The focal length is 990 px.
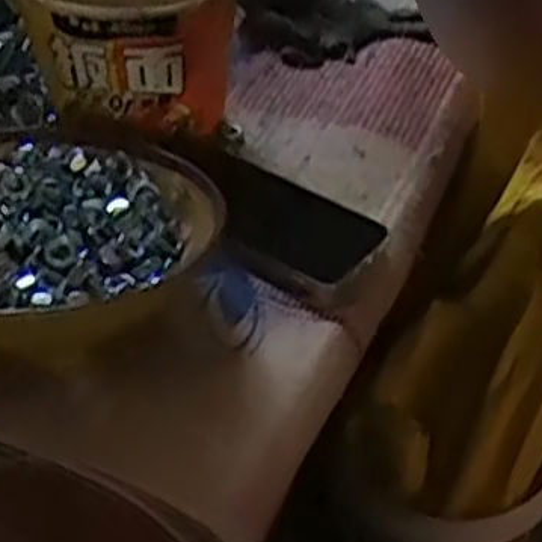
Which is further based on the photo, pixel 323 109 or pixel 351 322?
pixel 323 109

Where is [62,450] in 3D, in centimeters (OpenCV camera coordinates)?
(-9.7, 8.4, 46.8)

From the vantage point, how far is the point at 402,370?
2.628ft

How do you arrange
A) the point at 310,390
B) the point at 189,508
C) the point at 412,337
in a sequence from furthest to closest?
the point at 412,337 > the point at 310,390 > the point at 189,508

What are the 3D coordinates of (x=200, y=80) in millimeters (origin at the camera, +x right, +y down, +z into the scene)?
(-44, -118, 653)

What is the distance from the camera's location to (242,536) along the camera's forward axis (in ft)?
1.47

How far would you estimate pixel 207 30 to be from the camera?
2.063 ft

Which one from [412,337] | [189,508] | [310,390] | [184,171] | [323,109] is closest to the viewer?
[189,508]

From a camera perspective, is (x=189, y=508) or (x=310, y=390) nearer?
(x=189, y=508)

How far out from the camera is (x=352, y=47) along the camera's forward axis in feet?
2.52

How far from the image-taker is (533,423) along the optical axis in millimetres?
798

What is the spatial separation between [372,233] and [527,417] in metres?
0.28

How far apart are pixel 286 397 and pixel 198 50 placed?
0.24 metres

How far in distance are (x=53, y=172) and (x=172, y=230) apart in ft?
0.25

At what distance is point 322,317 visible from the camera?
55.1cm

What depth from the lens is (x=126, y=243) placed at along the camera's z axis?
528 mm

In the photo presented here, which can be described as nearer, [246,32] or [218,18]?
[218,18]

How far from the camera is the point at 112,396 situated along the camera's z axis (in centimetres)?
48.9

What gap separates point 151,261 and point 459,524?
433 mm

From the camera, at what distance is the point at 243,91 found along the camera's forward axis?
74.9 cm

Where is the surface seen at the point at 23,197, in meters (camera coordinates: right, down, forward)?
(-0.130, -0.038, 0.549)

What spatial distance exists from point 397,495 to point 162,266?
0.40 meters

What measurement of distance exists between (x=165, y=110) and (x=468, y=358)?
1.025ft
